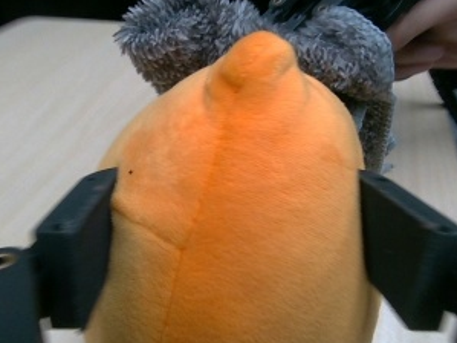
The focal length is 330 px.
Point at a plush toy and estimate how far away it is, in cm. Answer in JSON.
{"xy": [237, 213], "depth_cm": 7.5}
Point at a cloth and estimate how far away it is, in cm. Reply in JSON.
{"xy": [306, 35], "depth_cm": 13.4}
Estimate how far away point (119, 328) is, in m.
0.08
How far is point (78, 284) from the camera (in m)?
0.07
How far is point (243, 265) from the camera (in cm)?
7.3
